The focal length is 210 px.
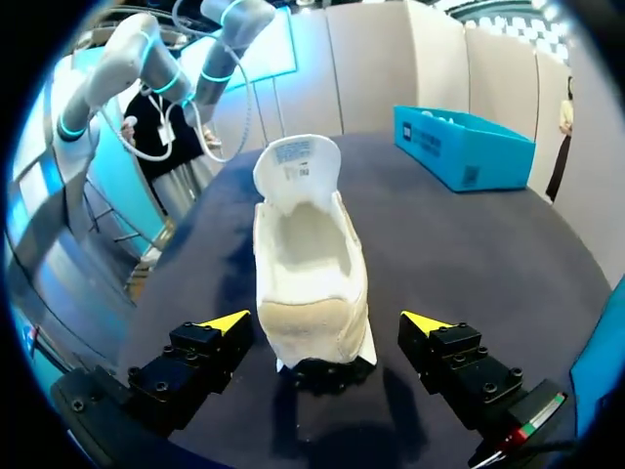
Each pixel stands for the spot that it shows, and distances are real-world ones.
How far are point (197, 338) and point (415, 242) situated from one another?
0.280 m

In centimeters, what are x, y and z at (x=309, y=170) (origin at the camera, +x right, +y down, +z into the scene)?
(-1.5, -6.1, 17.1)

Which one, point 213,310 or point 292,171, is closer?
point 292,171

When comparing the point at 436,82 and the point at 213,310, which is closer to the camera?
the point at 213,310

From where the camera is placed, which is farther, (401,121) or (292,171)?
(401,121)

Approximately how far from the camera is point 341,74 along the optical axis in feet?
4.404

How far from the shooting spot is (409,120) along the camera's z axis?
1.557 feet

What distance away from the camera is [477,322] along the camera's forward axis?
0.170m

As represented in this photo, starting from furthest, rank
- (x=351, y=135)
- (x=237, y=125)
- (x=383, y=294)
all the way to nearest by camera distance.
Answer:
1. (x=237, y=125)
2. (x=351, y=135)
3. (x=383, y=294)

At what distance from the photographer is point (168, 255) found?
333 mm

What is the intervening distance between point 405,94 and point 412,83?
118mm

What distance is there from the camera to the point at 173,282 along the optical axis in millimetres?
275

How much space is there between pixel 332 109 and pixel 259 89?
0.735 meters

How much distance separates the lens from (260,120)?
1.696 m

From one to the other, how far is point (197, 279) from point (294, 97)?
73.05 inches

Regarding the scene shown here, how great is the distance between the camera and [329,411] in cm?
13.6

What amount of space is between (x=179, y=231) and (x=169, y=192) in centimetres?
226.3

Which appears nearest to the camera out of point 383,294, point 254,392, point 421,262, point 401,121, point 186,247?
point 254,392

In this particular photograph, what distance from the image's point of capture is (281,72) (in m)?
1.145

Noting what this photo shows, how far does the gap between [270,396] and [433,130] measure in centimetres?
55.3

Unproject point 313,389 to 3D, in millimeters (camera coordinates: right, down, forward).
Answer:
(-11, 138, 155)

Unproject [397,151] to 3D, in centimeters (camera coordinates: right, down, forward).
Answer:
(22.3, -27.5, 57.0)

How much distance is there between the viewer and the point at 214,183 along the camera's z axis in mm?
588
